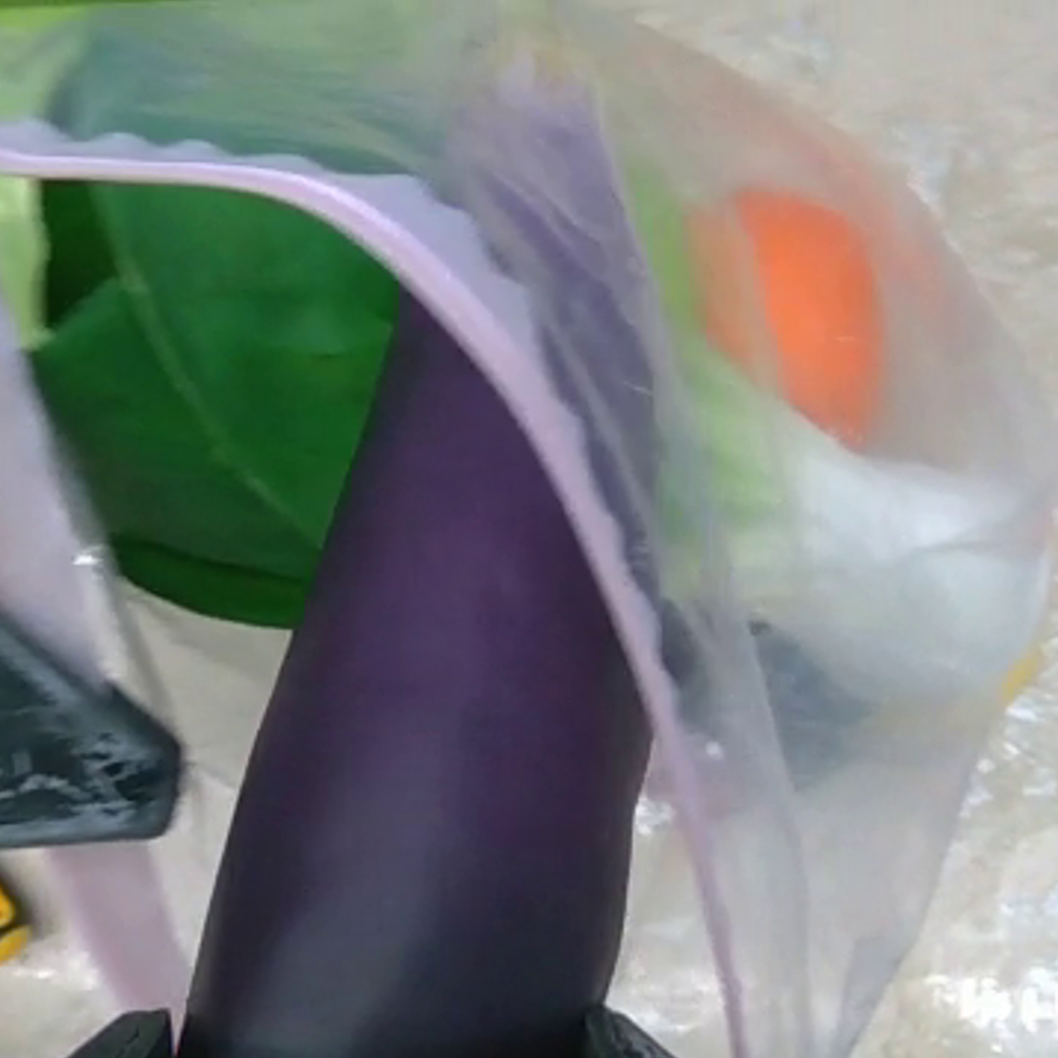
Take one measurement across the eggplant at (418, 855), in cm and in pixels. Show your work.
Physical size: about 4.5 cm
Opposite edges: (240, 801), (622, 917)
Apparent size = sqrt((622 - 240)^2 + (917 - 801)^2) = 399 px
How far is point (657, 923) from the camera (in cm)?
42.7
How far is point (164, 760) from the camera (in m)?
0.185
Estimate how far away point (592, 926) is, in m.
0.142
